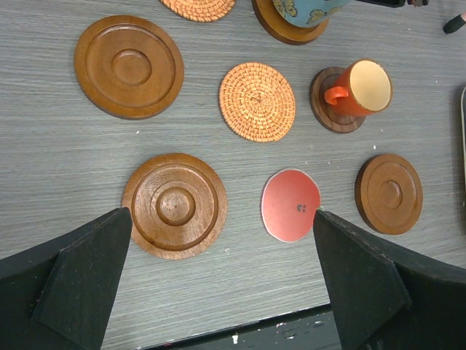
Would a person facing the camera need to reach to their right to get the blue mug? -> No.
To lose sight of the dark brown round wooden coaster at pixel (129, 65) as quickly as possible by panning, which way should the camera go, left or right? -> Right.
